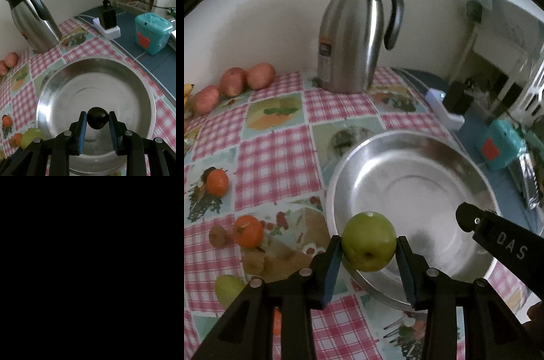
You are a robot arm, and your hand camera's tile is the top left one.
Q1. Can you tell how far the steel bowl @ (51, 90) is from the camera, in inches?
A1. roughly 8.8in

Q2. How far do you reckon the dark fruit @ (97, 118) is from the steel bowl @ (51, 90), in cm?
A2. roughly 14.8cm

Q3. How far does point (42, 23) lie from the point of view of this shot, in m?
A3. roughly 0.253m

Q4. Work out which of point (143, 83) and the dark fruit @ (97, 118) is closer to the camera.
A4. the dark fruit @ (97, 118)

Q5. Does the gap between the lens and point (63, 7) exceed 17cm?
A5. yes

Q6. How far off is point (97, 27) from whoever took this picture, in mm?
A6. roughly 284mm

